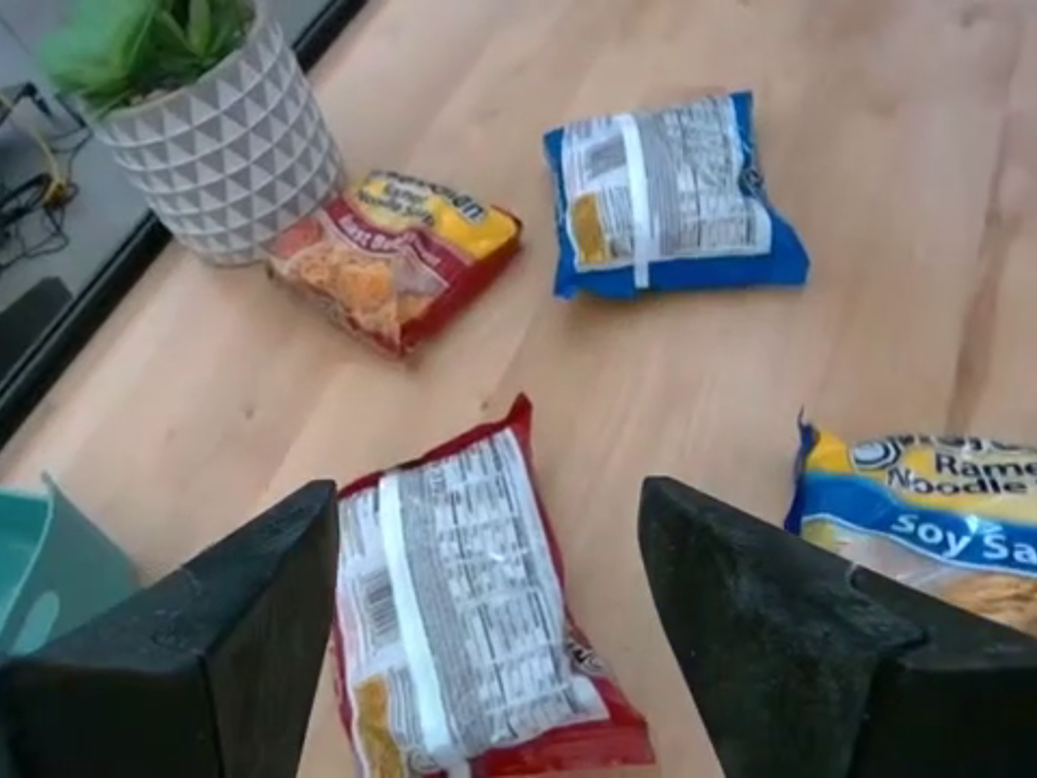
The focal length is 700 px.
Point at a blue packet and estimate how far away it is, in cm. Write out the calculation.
Location: (668, 223)
Edges: (556, 204), (763, 188)
Apparent span = √((763 − 556)² + (204 − 188)²) = 208 px
True span ≈ 10.1 cm
Depth = focal length × true span ÷ apparent span = 700 × 10.1 ÷ 208 = 34.0 cm
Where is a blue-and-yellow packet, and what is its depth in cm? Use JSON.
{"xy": [971, 515], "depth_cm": 22.1}
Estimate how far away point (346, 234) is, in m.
0.406
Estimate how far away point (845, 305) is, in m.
0.325
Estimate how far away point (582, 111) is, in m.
0.461
